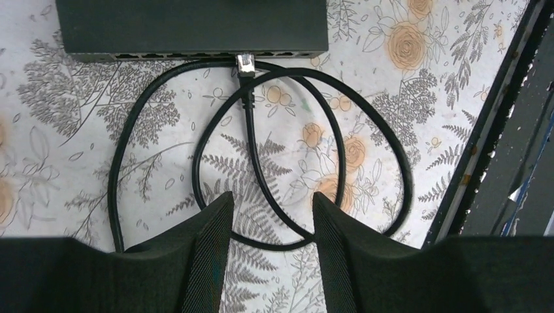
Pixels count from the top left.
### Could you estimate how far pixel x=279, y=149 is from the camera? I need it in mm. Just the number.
218

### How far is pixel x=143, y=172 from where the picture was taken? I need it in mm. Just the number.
191

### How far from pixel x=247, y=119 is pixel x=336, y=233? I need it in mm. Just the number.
128

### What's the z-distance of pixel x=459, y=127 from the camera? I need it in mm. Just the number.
271

